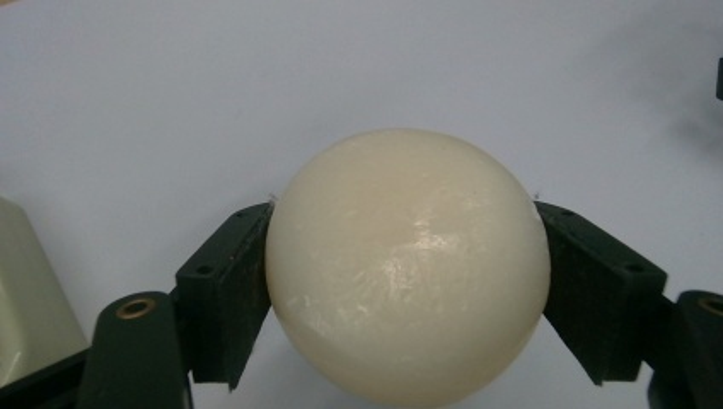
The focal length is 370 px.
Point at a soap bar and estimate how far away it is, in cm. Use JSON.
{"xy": [408, 258], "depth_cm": 7.2}
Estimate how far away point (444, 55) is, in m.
0.24
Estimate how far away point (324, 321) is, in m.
0.07
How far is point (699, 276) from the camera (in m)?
0.17
